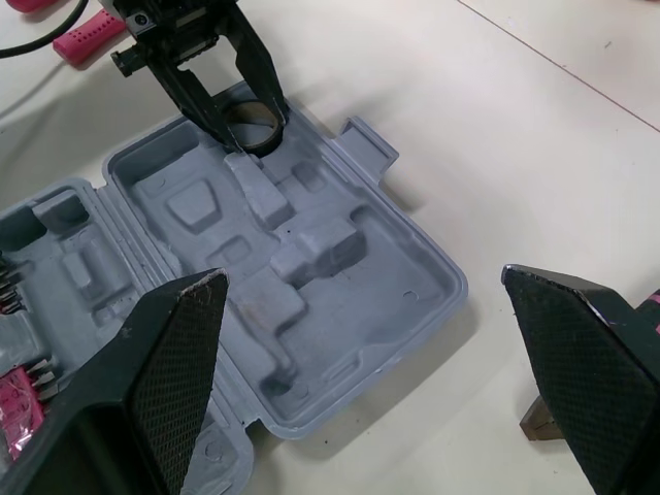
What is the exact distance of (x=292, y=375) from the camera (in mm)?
207

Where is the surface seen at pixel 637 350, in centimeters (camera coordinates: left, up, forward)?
(-4.6, -1.5, 6.1)

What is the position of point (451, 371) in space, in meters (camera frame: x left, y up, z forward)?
(-0.064, -0.066, 0.218)

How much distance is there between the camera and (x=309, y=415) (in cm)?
19.1

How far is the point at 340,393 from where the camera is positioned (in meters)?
0.20

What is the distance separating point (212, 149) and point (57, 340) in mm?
144

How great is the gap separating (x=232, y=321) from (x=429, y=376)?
109mm

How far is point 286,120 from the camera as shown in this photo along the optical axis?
0.26m

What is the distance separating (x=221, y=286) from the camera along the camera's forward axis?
9.8 centimetres

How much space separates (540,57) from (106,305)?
1.231ft

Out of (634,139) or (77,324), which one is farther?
(634,139)

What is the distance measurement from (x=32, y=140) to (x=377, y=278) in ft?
0.95

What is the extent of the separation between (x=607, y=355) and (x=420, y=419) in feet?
0.53

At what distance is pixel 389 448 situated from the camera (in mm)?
202

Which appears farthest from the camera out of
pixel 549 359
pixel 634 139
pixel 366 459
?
pixel 634 139

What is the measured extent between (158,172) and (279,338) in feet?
0.46

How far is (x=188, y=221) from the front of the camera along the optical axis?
0.24 metres

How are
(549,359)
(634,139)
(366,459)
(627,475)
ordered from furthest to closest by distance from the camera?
(634,139)
(366,459)
(549,359)
(627,475)

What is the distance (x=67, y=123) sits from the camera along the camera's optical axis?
32.0 cm

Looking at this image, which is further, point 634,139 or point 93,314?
point 634,139

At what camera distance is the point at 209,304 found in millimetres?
90

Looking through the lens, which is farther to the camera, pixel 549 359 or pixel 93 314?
pixel 93 314

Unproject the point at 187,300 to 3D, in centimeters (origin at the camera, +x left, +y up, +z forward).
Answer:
(2.7, -1.0, 7.5)
